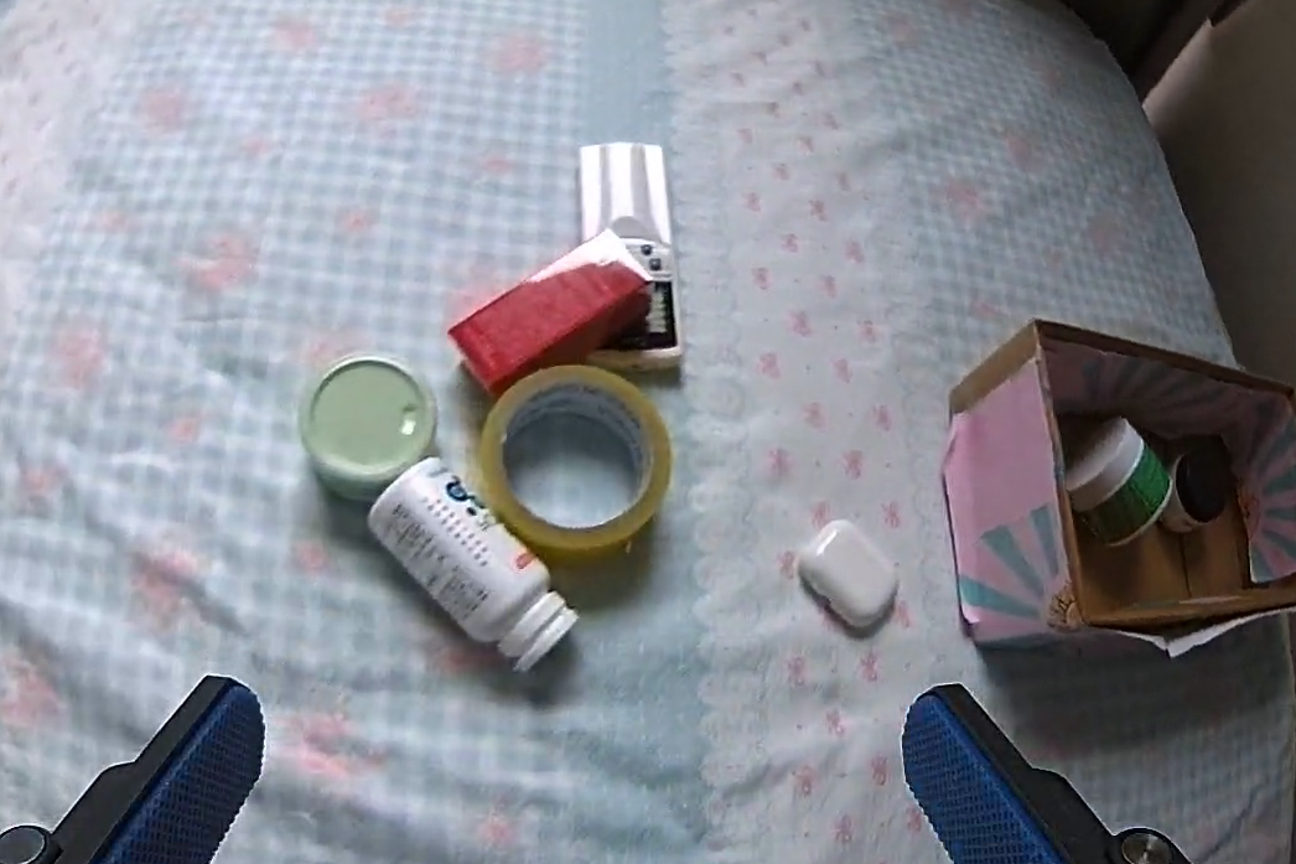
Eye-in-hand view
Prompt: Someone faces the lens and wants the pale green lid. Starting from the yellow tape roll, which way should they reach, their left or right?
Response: Right

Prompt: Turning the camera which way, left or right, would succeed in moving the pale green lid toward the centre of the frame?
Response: Left

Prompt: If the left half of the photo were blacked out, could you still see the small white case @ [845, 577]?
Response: Yes

